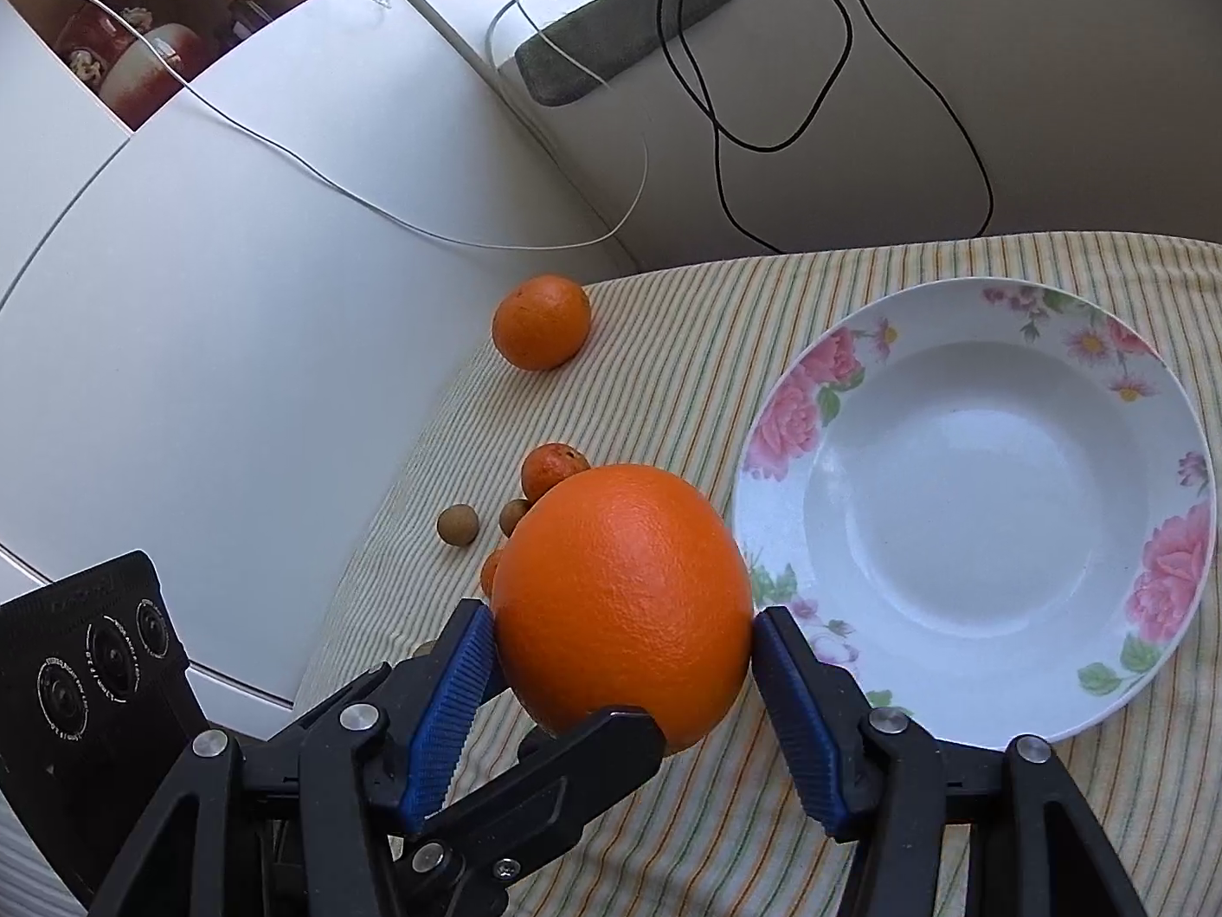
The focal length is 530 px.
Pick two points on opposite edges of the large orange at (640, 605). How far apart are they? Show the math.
Real span ≈ 5.4 cm
Opposite edges: (493, 581), (750, 623)
Apparent span = √((750 - 493)² + (623 - 581)²) = 260 px
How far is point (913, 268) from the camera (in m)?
0.229
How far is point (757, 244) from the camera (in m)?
0.500
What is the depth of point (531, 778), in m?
0.073
